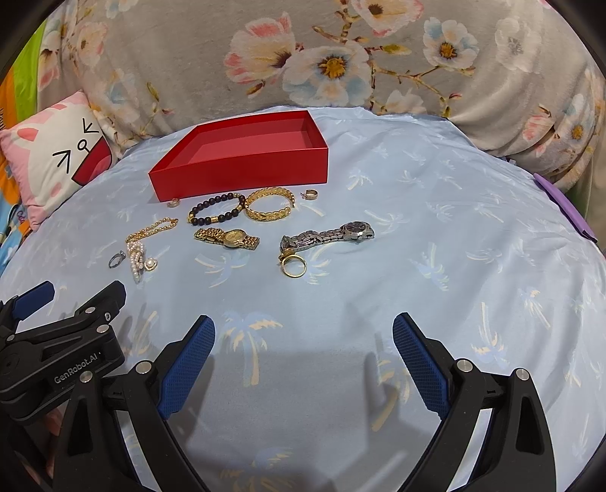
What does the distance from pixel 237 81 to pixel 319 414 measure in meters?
0.65

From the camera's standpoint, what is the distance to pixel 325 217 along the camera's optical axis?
0.788ft

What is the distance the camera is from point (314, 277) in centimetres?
18.1

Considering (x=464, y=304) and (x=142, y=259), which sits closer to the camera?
(x=464, y=304)

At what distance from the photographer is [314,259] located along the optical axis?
0.639ft

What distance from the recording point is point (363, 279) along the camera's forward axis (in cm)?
17.7

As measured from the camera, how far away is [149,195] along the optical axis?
303mm

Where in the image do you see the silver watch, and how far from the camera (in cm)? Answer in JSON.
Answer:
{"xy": [328, 235], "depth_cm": 21.2}

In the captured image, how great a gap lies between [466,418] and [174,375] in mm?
95

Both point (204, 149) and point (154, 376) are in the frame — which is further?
point (204, 149)

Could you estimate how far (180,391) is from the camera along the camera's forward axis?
0.224 feet

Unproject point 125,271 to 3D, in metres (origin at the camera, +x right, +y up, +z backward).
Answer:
(-0.181, -0.017, -0.187)

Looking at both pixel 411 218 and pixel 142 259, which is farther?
pixel 411 218

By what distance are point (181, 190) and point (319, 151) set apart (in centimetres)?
18.5

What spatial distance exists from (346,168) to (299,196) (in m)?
0.10

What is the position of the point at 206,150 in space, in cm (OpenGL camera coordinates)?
(-20.1, 21.3, -41.5)

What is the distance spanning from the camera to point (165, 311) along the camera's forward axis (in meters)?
0.16

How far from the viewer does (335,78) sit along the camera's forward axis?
45.3 centimetres

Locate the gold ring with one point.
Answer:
(294, 267)
